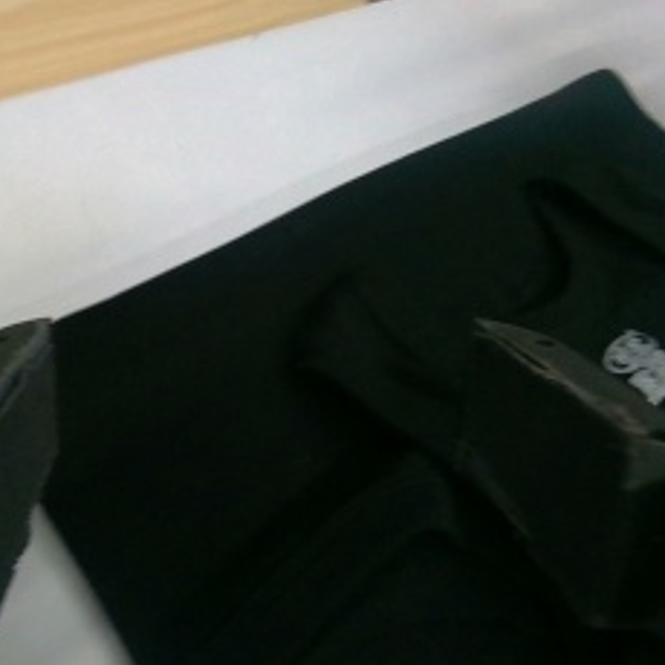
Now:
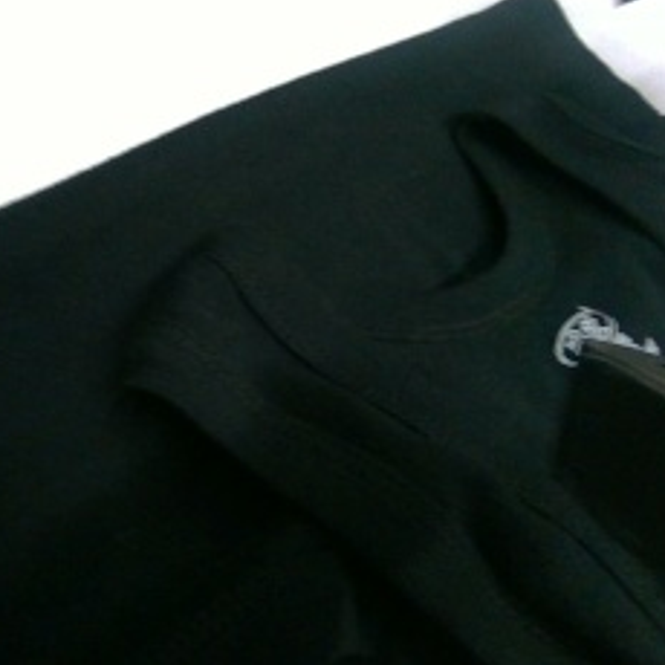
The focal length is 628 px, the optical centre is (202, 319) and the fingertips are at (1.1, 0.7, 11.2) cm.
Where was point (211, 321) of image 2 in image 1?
[353, 328]
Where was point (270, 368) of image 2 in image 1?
[394, 359]
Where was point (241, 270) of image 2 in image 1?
[368, 297]
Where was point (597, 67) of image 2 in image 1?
[659, 136]
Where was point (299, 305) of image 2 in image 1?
[409, 322]
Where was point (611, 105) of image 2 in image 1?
out of view
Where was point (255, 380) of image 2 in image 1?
[385, 366]
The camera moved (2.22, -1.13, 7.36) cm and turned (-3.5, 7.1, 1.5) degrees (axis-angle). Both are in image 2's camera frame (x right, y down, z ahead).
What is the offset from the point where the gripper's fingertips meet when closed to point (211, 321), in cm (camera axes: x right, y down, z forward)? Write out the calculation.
Same point in image 1: (353, 328)
Lens distortion: small
Corrected for the turn = (353, 328) rotated by (3.5, -7.1, -1.5) degrees = (272, 287)
Parallax in x = 272 - 211 = 61 px
Pixels from centre = 272 - 202 = 70 px
Depth = (focal length * move right - pixels from centre * move ahead) / parallax = (628 * 2.22 - 70 * 7.36) / 61 = (1394.16 - 515.2) / 61 = 878.96 / 61 = 14.4 cm
Right of the camera = (x - centre x) * depth / focal length = (211 - 202) * 14.4 / 628 = 0.2 cm
Down from the camera = (y - centre y) * depth / focal length = (321 - 319) * 14.4 / 628 = 0.0 cm
Offset = (right, down, depth) - fingertips = (0.2, 0.0, 14.4) - (1.1, 0.7, 11.2) = (-0.9, -0.7, 3.2) cm
Between the fingers? no
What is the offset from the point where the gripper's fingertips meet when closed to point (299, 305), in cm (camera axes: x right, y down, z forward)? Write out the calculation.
Same point in image 1: (409, 322)
Lens distortion: small, but there's too little parallax to triangulate reliably
Estimated depth ~ 16.3 cm
Right of the camera = (x - centre x) * depth / focal length = (299 - 202) * 16.3 / 628 = 2.5 cm
Down from the camera = (y - centre y) * depth / focal length = (305 - 319) * 16.3 / 628 = -0.4 cm
Offset = (right, down, depth) - fingertips = (2.5, -0.4, 16.3) - (1.1, 0.7, 11.2) = (1.4, -1.1, 5.1) cm
Between the fingers? no
